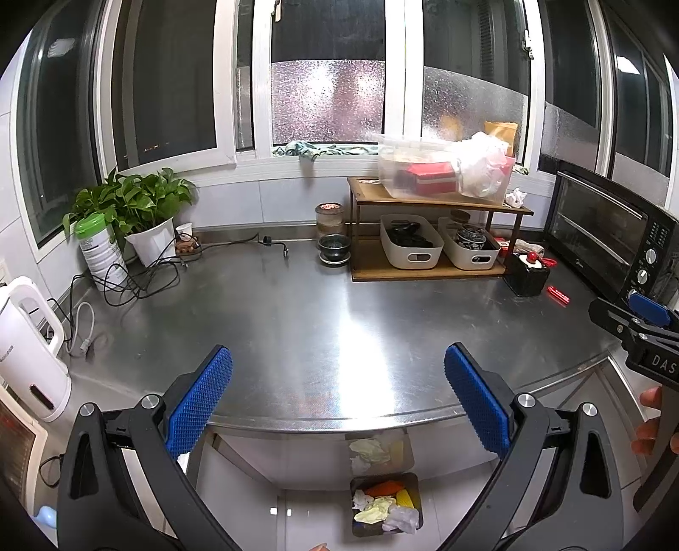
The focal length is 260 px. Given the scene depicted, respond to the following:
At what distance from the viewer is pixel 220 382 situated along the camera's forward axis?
0.099m

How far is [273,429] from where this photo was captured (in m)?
0.307

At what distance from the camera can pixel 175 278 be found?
61.0 centimetres

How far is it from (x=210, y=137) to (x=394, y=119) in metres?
0.538

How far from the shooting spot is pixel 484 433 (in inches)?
2.68

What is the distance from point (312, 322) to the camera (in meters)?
0.491

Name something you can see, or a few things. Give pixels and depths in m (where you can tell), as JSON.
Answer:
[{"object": "dark trash bin", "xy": [386, 505]}, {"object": "steel counter", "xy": [318, 314], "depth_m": 0.512}]

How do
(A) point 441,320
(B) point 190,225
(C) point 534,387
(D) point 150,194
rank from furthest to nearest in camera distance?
(B) point 190,225
(D) point 150,194
(A) point 441,320
(C) point 534,387

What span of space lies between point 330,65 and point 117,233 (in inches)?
31.07

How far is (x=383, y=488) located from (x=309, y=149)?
3.418 ft

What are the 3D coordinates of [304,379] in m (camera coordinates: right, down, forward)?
(-0.055, 0.165, 0.383)

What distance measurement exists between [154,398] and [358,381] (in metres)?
0.351

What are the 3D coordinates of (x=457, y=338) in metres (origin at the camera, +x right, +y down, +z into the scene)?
(0.223, 0.123, 0.451)

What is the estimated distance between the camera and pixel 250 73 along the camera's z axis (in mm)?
537

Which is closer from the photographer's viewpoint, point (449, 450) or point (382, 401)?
point (382, 401)

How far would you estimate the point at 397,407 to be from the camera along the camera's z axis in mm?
340

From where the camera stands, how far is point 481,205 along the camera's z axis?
525 millimetres

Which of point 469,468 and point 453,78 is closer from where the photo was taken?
point 453,78
